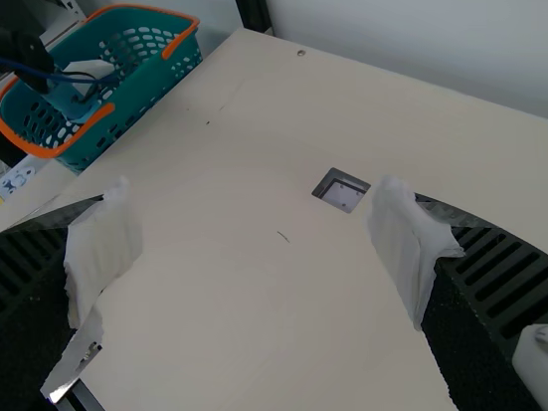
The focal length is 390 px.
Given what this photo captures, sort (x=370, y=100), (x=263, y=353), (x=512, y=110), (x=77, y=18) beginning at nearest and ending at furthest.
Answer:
1. (x=263, y=353)
2. (x=512, y=110)
3. (x=370, y=100)
4. (x=77, y=18)

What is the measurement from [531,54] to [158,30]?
69.2cm

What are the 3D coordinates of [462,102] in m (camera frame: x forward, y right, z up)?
(0.544, 0.266, 0.144)

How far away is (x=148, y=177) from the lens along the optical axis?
612 millimetres

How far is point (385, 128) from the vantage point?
1.814 ft

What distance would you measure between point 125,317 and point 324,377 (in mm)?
260

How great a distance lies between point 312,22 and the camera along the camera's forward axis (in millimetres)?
697

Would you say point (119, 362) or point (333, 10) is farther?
point (333, 10)

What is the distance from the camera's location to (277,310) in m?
0.455

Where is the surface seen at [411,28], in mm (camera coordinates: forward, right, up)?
(577, 205, 264)

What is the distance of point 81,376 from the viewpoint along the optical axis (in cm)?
47.0

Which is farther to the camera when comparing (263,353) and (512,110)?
(512,110)

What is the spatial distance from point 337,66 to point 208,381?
0.506 m

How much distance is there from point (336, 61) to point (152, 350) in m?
0.516

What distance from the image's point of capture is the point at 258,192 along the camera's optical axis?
0.548m

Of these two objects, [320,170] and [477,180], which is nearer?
[477,180]

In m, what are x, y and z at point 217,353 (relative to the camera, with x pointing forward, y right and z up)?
(0.447, -0.065, -0.170)

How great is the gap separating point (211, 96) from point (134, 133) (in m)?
0.147

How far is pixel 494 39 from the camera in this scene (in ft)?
1.678

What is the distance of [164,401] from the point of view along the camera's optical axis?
1.421 feet

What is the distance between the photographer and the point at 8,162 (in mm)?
1075

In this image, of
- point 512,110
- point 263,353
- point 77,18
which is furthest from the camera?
point 77,18

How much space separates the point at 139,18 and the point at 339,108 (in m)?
0.522
